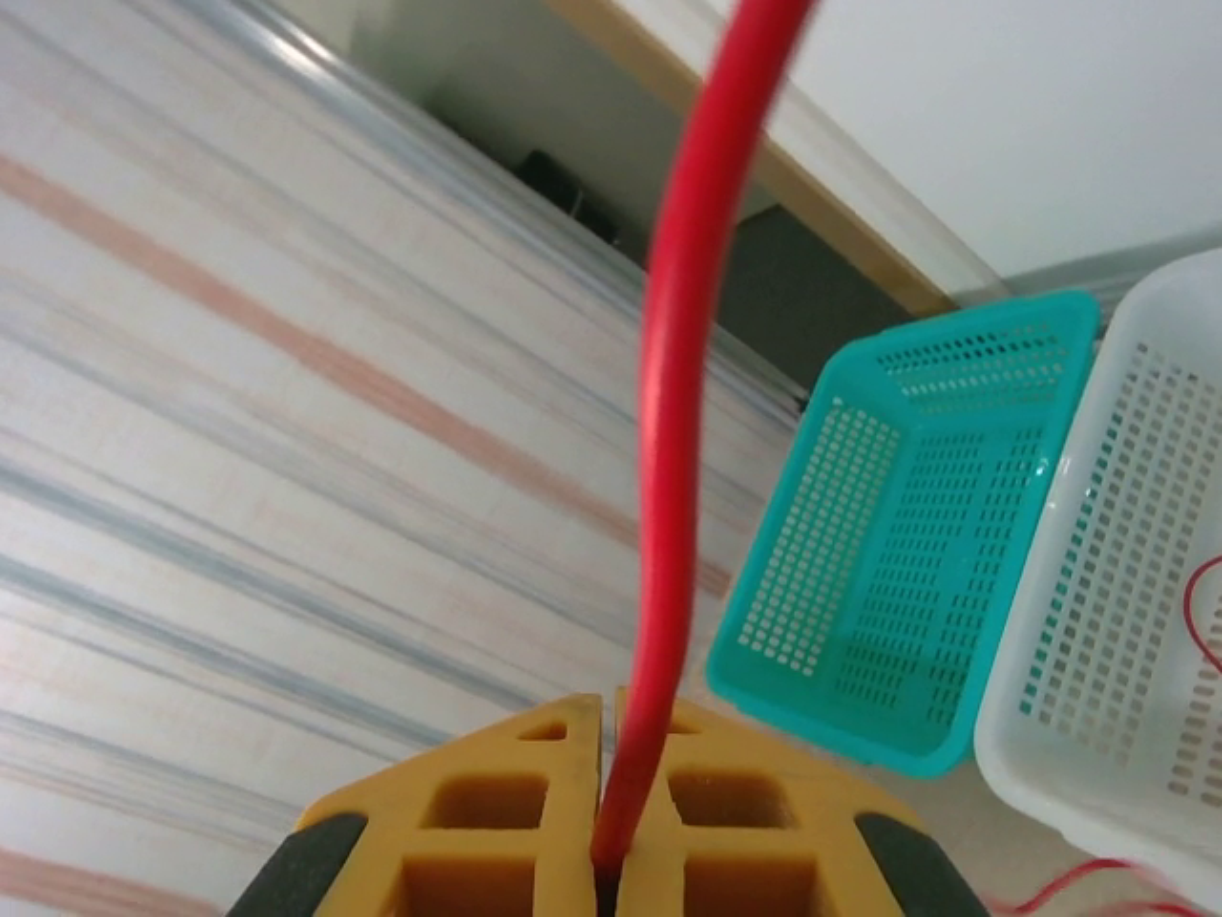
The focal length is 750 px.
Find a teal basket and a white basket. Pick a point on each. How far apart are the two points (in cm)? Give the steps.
Teal basket: pixel (871, 597), depth ≈ 67.1 cm
White basket: pixel (1100, 715), depth ≈ 43.1 cm
Gap in the image plane ≈ 5.4 cm
Depth gap = 67.1 - 43.1 = 24.0 cm
Total distance = sqrt(gap in the image plane^2 + depth gap^2) = sqrt(5.4^2 + 24.0^2) = 24.6 cm
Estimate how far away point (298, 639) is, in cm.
74.3
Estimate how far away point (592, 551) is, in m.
0.873
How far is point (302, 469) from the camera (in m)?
0.744
